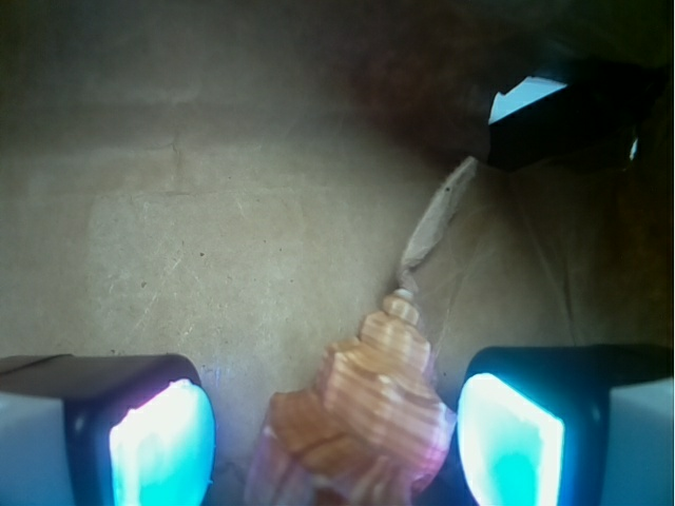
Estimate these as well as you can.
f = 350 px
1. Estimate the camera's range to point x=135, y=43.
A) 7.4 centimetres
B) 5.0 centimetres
A
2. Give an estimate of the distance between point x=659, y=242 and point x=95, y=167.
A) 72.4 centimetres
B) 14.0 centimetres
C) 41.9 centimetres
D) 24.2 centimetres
B
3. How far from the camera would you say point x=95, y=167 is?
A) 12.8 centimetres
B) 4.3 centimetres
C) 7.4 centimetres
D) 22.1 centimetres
C
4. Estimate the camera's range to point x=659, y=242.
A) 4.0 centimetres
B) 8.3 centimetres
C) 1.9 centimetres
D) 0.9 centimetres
B
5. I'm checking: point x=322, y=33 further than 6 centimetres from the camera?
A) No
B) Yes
B
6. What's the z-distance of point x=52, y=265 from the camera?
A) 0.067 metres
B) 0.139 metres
A
